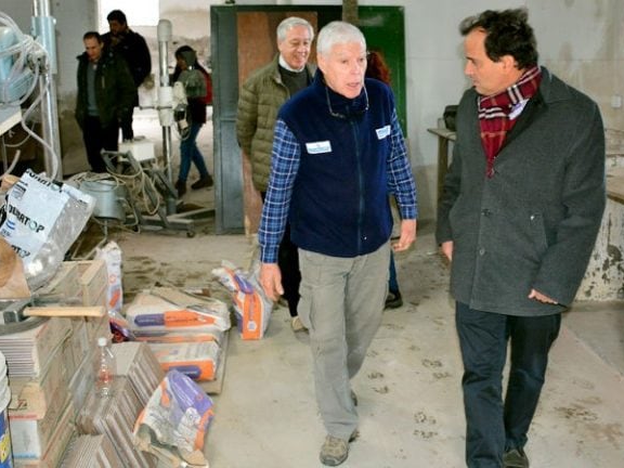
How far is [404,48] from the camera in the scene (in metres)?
5.87

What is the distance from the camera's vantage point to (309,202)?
8.54 feet

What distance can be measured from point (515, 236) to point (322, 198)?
659 millimetres

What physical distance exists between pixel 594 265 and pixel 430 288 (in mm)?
923

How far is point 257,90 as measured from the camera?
3.95 meters

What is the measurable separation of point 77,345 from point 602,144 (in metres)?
1.65

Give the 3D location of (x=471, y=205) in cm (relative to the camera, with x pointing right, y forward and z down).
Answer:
(48, 233, -9)

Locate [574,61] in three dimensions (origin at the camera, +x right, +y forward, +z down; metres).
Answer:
(1.76, 5.21, -1.16)

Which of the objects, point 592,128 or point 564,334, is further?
point 564,334

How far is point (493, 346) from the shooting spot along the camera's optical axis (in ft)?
7.81

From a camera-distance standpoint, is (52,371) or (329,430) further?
(329,430)

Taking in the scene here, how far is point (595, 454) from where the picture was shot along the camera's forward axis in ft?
8.87

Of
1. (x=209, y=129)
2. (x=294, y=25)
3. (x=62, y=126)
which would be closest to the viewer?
(x=294, y=25)

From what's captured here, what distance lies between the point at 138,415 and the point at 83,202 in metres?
0.75

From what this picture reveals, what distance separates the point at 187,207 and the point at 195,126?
35.0 inches

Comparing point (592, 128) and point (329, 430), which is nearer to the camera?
point (592, 128)

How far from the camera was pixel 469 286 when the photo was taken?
2.36 m

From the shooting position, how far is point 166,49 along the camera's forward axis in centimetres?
625

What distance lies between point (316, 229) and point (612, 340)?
6.26 ft

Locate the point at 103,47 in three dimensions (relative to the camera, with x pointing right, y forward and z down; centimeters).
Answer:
(-188, 718, -169)

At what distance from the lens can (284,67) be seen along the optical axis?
12.5 feet

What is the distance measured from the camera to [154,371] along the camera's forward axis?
3.05 metres

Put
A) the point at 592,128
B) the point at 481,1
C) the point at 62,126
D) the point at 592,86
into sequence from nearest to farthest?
the point at 592,128 → the point at 592,86 → the point at 481,1 → the point at 62,126
